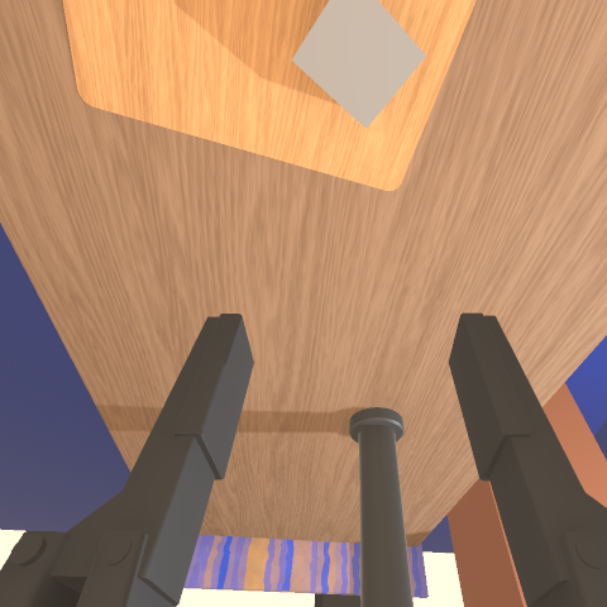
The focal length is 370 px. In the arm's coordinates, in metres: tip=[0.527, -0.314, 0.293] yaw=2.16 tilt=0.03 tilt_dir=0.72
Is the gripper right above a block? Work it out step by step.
Block: pixel (358, 56)
Where the gripper would land: (348, 113)
Error right in the image ≈ 0.006 m
Error up in the image ≈ 0.044 m
Image right, in the arm's axes = (cos(yaw), sin(yaw)) = (cos(2.16), sin(2.16)) = (-0.556, 0.831)
Image up, in the arm's axes = (-sin(yaw), cos(yaw)) = (-0.831, -0.556)
Move = error right × image right + error up × image up = 0.006 × (-0.556, 0.831) + 0.044 × (-0.831, -0.556) = (-0.040, -0.019) m
New position = tip + move = (0.527, -0.314) + (-0.040, -0.019) = (0.487, -0.333) m
Length of the move = √((-0.040)² + (-0.019)²) = 0.044 m
Lined up (within 0.02 m)? 0.044 ≥ 0.02, so no
